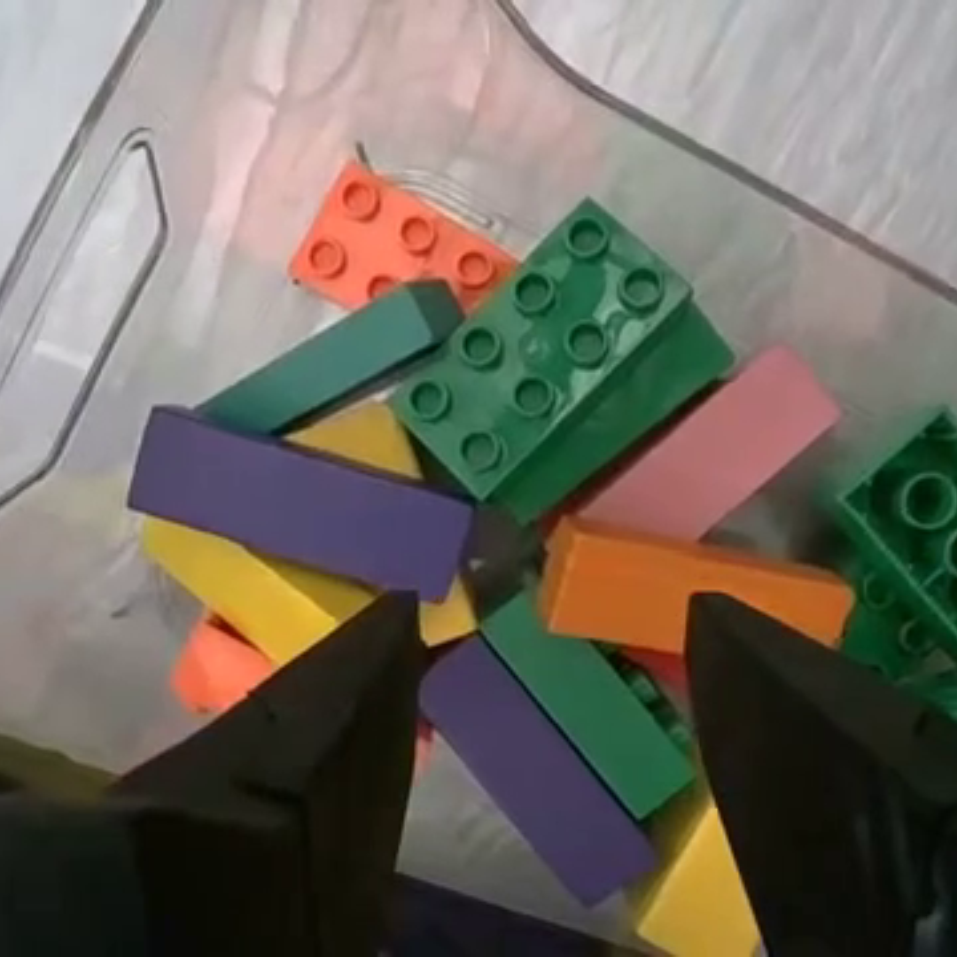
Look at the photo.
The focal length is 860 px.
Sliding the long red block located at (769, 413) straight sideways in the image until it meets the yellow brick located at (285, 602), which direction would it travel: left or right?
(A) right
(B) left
B
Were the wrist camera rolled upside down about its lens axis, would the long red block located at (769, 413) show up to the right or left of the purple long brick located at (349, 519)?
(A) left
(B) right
A
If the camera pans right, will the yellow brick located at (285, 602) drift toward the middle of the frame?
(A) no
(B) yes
A
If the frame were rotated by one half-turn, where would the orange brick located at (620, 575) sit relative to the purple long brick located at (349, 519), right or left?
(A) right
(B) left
B
